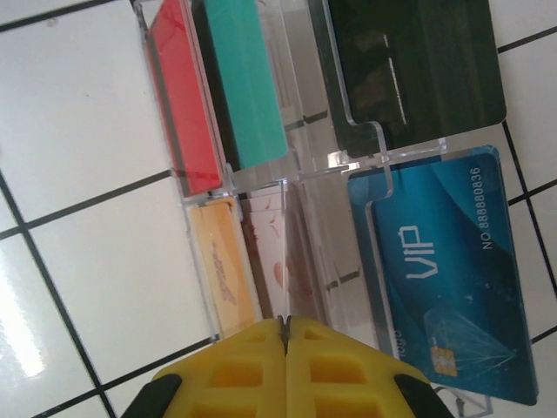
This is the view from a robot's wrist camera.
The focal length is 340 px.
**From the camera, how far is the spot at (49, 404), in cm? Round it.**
Its depth is about 19 cm.

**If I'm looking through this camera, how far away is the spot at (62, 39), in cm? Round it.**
The depth is 18 cm.

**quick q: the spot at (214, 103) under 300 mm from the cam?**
yes

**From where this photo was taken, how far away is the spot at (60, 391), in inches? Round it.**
It's about 7 in away.

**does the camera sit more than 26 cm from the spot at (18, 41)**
no

